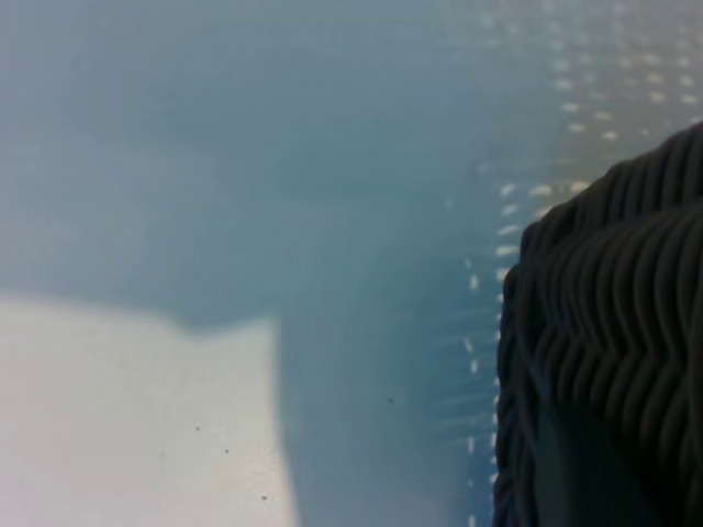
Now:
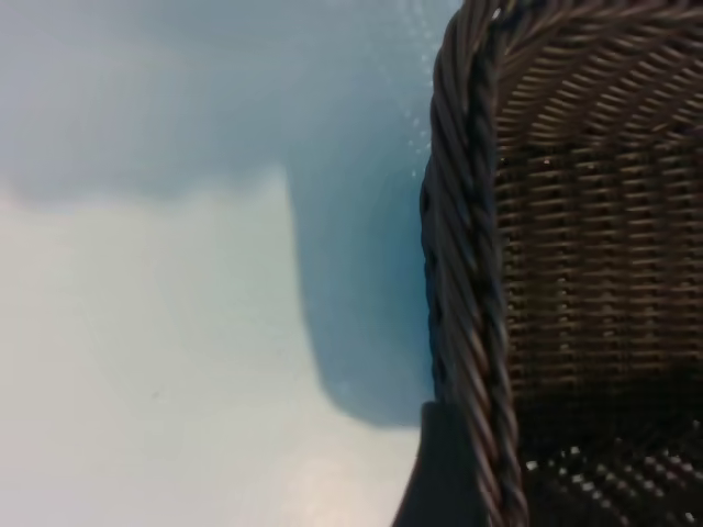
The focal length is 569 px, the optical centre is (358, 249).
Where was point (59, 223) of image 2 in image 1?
out of view
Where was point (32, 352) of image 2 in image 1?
out of view
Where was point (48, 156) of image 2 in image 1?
out of view
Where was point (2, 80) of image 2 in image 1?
out of view
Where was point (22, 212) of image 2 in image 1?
out of view
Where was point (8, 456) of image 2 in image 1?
out of view
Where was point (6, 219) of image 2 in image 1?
out of view
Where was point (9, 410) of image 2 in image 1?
out of view
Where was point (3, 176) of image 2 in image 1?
out of view
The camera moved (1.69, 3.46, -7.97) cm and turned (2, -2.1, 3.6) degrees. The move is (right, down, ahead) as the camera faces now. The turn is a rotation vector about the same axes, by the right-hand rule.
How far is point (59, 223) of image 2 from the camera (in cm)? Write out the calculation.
In image 1: out of view, so can't triangulate
Depth by eye ≈ 16.5 cm
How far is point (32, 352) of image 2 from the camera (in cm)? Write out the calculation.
In image 1: out of view, so can't triangulate
Depth by eye ≈ 16.5 cm
